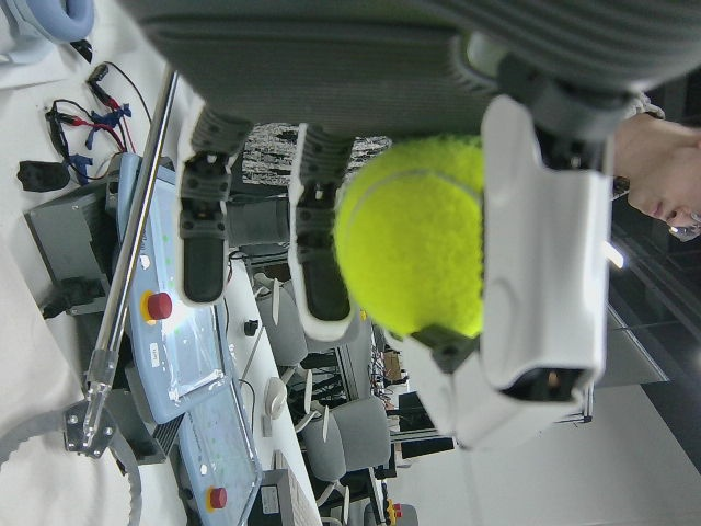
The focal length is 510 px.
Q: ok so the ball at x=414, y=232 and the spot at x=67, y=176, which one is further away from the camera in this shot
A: the spot at x=67, y=176
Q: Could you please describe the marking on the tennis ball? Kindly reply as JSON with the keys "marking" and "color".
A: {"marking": "curved line", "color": "white"}
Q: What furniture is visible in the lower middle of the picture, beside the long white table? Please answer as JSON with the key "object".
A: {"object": "gray chairs"}
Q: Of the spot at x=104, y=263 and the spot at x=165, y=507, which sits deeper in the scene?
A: the spot at x=165, y=507
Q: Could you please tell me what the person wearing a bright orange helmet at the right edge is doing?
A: The person at the right edge isn't wearing a bright orange helmet.
